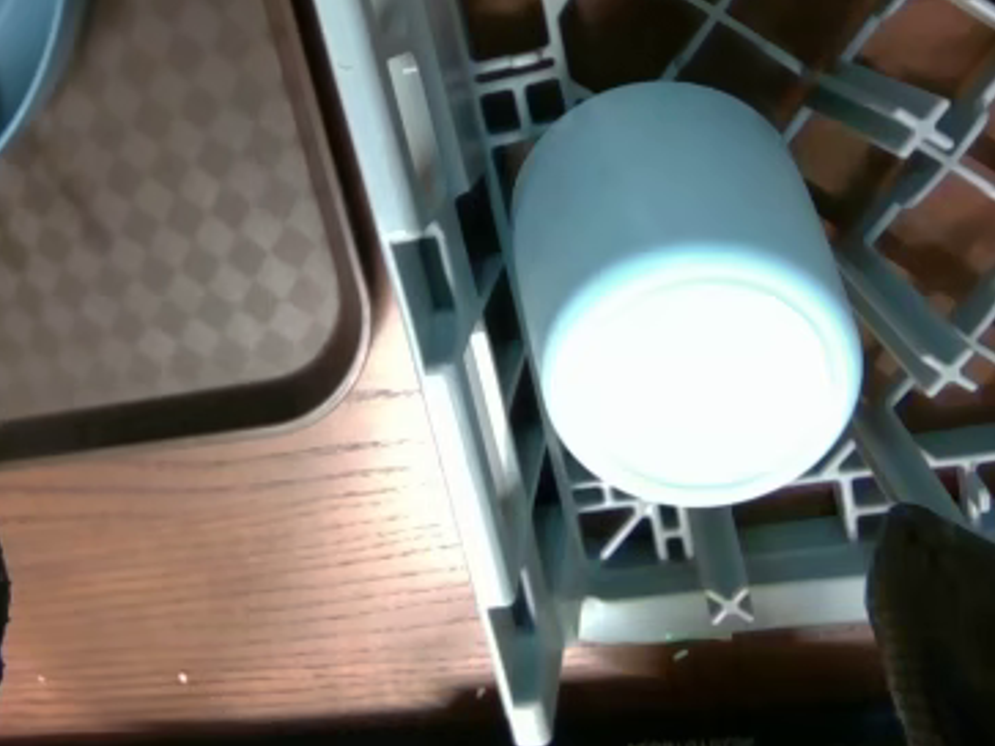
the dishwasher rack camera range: 262 millimeters
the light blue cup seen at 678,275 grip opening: 64 millimeters
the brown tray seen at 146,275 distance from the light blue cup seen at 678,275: 204 millimeters
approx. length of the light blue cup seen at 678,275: 105 millimeters
